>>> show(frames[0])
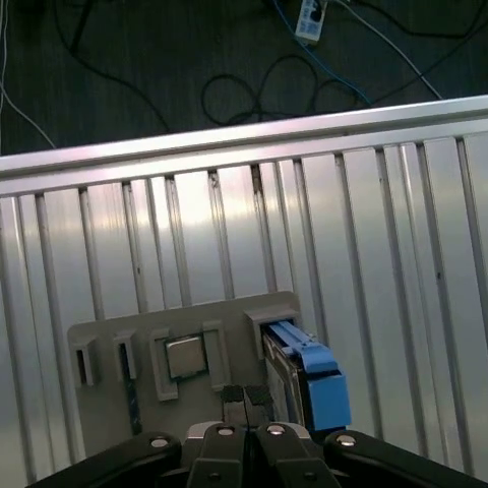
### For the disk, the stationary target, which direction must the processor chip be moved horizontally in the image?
right

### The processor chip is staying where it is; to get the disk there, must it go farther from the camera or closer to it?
farther

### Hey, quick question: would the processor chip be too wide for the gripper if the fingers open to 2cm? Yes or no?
Yes

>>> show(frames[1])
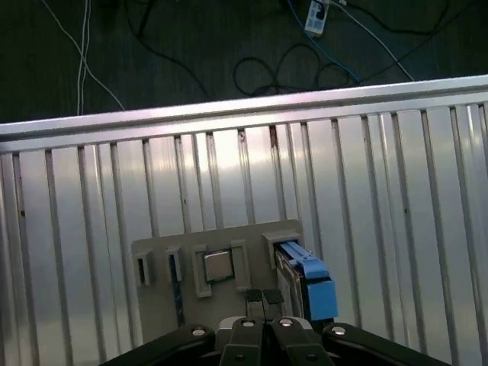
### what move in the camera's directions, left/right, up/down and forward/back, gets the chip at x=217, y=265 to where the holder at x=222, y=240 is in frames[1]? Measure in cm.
right 0.5, up 2.8, forward 0.9

